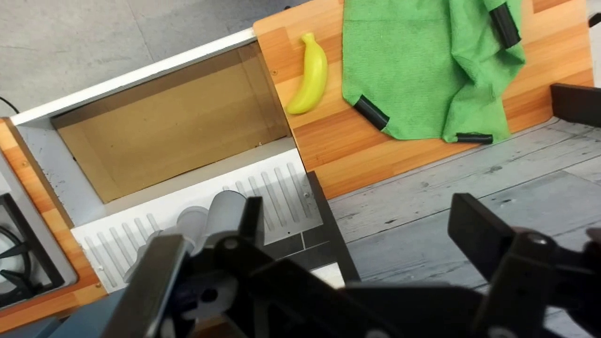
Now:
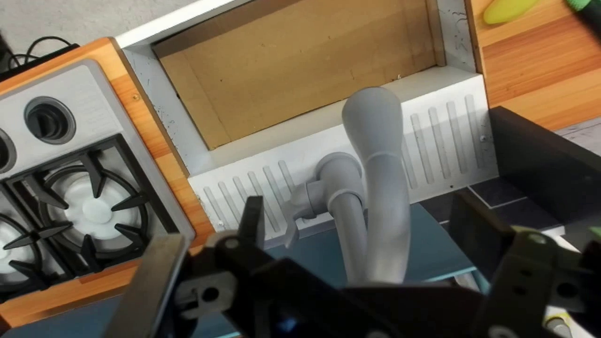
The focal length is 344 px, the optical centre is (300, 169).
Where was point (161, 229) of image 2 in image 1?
[44, 274]
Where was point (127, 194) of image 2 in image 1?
[12, 244]
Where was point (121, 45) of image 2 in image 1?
[15, 122]
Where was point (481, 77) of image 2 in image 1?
[296, 149]
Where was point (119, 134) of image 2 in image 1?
[7, 194]
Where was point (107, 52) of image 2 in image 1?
[1, 129]
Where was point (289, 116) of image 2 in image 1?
[172, 175]
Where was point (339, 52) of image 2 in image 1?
[208, 125]
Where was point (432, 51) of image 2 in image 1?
[281, 125]
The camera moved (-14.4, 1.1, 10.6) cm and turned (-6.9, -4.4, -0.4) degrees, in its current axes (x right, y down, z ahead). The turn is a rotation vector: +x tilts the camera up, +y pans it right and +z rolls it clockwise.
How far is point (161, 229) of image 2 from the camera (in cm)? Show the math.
In image 1: (44, 274)
Lens distortion: small
With the camera's turn undone = (44, 274) rotated by (6.9, 4.4, 0.4) degrees = (89, 224)
Parallax in x = 89 - 161 = -72 px
Pixels from centre = 89 - 300 = -211 px
Depth = (focal length × move right - pixels from centre × move ahead) / parallax = (344 × (-14.4) - (-211) × 10.6) / (-72) = (-4953.6 - (-2236.6)) / (-72) = -2717 / (-72) = 37.7 cm
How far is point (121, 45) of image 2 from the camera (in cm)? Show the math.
In image 1: (15, 122)
Lens distortion: small
With the camera's turn undone = (15, 122) rotated by (6.9, 4.4, 0.4) degrees = (51, 81)
Parallax in x = 51 - 121 = -70 px
Pixels from centre = 51 - 300 = -249 px
Depth = (focal length × move right - pixels from centre × move ahead) / parallax = (344 × (-14.4) - (-249) × 10.6) / (-70) = (-4953.6 - (-2639.4)) / (-70) = -2314.2 / (-70) = 33.1 cm
